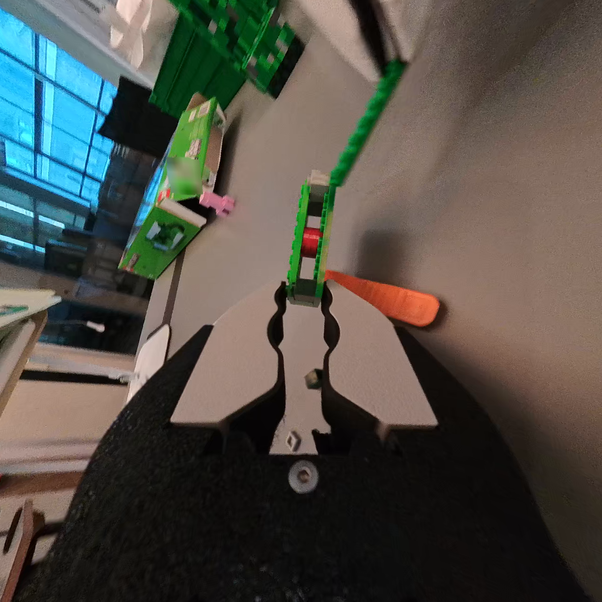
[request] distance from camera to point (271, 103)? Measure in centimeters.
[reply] 35.0 cm.
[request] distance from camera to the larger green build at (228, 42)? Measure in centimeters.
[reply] 31.5 cm.
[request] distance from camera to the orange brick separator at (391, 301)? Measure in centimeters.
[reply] 12.6 cm.
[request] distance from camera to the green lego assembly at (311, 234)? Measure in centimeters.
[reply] 12.8 cm.
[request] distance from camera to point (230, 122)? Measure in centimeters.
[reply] 49.8 cm.
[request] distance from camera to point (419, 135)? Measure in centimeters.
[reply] 14.9 cm.
